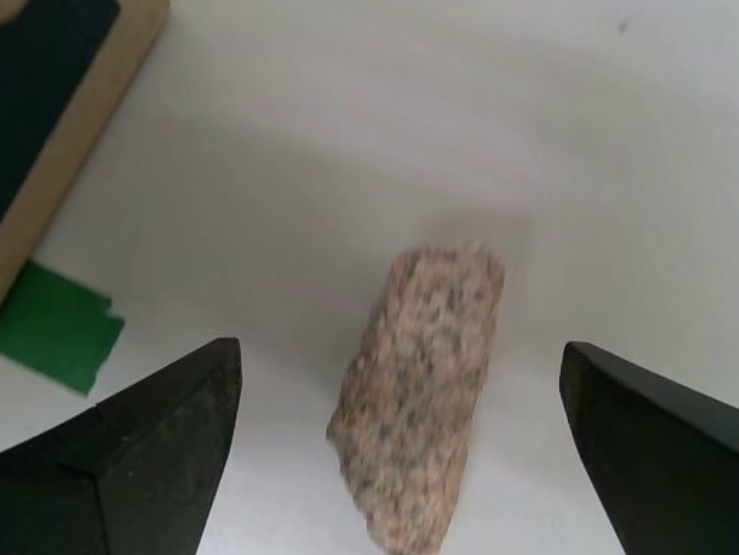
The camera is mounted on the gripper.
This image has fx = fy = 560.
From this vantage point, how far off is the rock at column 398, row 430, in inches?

Maybe 4.3 inches.

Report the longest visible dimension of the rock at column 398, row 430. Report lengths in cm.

Around 6.3 centimeters long.

